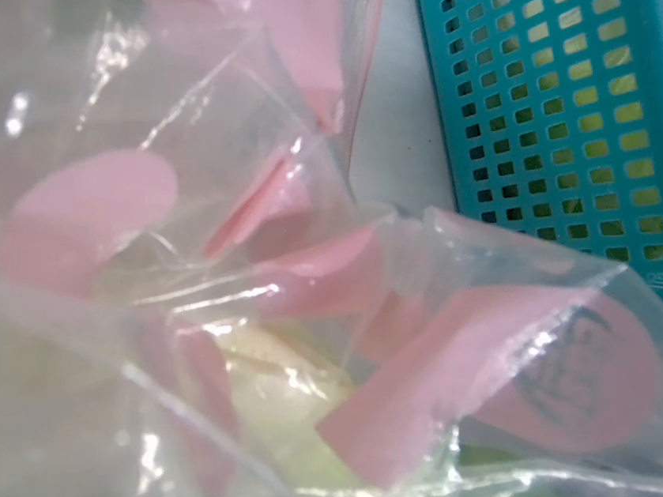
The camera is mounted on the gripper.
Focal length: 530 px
Which has more distance from the camera: pixel (648, 138) or pixel (437, 20)?
Depth comparison of pixel (437, 20) and pixel (648, 138): the farther is pixel (437, 20).

Distance of pixel (598, 232) from the lens?
The picture puts pixel (598, 232) at a depth of 26.7 cm.

Where along the depth axis is pixel (491, 2), counting from the camera?
From where the picture was taken, pixel (491, 2) is about 28.3 cm away.

What distance is pixel (589, 31) from the camera at?
The range from the camera to pixel (589, 31) is 25.2 cm.

From the camera, how far is pixel (490, 182)?
The scene depth at pixel (490, 182) is 30.1 cm.

Please estimate how far pixel (589, 31) lies from pixel (648, 138).
A straight line from pixel (589, 31) to pixel (648, 138) would be 4.6 cm long.

Give me the range from the camera to pixel (478, 132).
Seen from the camera, pixel (478, 132) lies at a depth of 30.7 cm.

